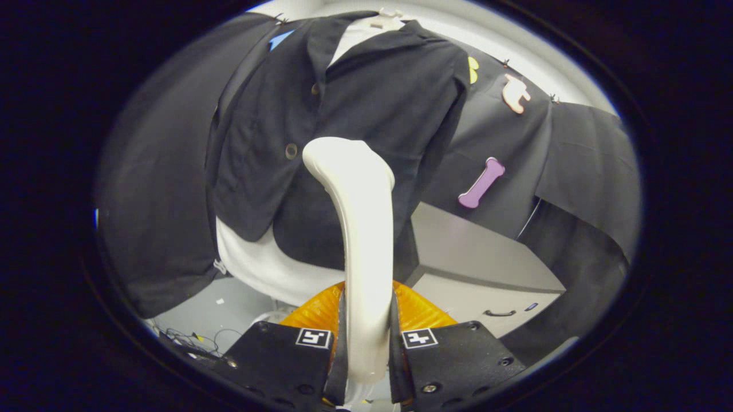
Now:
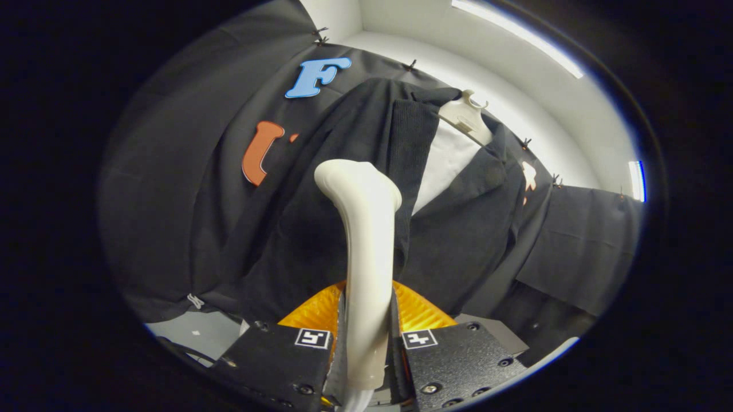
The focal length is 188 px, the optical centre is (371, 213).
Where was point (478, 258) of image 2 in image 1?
[417, 101]
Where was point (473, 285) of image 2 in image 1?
[424, 130]
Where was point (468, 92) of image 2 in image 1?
[380, 11]
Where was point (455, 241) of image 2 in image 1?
[376, 85]
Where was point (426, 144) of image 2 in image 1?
[334, 39]
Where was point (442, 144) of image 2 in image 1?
[351, 36]
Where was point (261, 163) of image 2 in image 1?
hidden
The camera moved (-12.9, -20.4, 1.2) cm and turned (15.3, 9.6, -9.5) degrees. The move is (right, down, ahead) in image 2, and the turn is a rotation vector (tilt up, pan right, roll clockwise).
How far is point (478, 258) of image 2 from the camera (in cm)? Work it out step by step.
Same point in image 1: (417, 101)
Lens distortion: too large to triangulate
Depth ≈ 27.2 cm
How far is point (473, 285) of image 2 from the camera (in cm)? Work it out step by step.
Same point in image 1: (424, 130)
Lens distortion: too large to triangulate
Depth ≈ 27.2 cm
